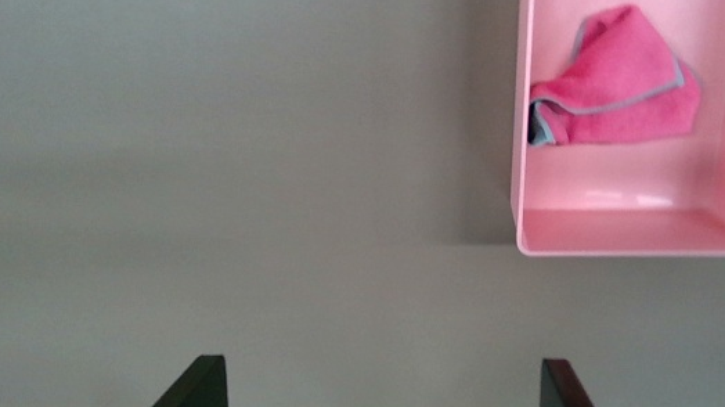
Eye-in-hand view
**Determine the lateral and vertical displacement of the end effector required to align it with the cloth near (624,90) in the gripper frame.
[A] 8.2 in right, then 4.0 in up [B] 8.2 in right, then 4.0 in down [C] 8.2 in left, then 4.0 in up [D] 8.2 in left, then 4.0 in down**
[A] 8.2 in right, then 4.0 in up

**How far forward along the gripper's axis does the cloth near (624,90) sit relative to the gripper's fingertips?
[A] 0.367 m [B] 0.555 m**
[A] 0.367 m

